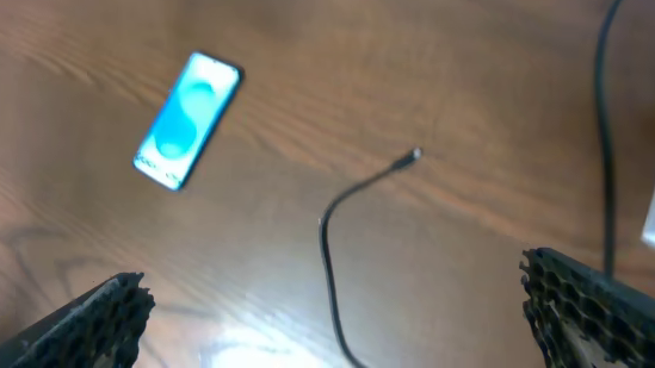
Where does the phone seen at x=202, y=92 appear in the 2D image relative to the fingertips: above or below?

Above

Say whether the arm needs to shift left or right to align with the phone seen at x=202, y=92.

Left

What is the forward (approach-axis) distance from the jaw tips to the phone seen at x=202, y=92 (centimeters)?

36.9 centimeters

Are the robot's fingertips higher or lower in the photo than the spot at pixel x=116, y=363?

Higher

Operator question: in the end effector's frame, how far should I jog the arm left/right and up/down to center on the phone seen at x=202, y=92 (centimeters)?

14.0 centimeters to the left, 5.3 centimeters down

